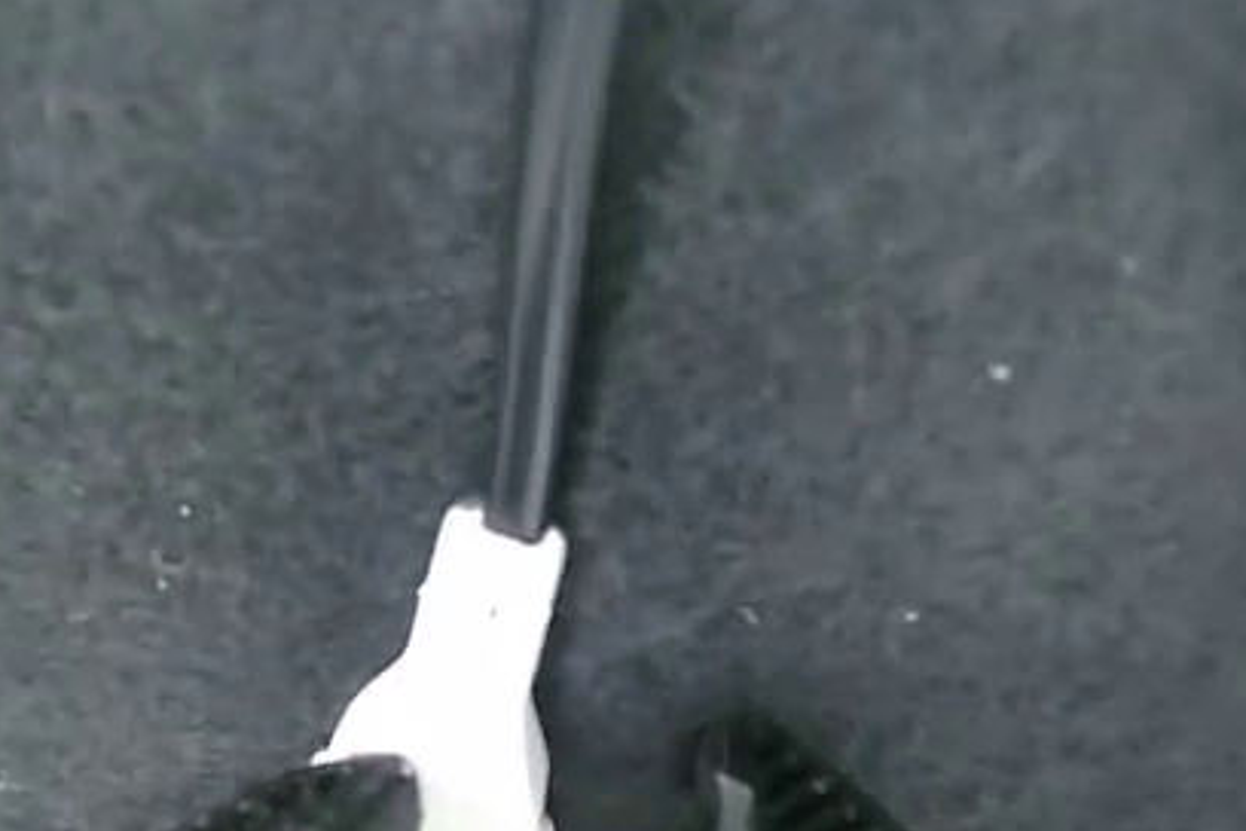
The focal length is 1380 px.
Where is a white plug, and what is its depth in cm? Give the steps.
Position in the image: (447, 707)
Opposite edges: (332, 741), (545, 750)
Span in pixels = √((545 - 332)² + (750 - 741)²) = 213 px
Real span ≈ 2.0 cm
Depth = focal length × real span / span in pixels = 1380 × 2.0 / 213 = 13.0 cm
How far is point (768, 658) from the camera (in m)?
0.115
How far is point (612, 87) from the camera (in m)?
0.087
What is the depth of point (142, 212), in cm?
9.9
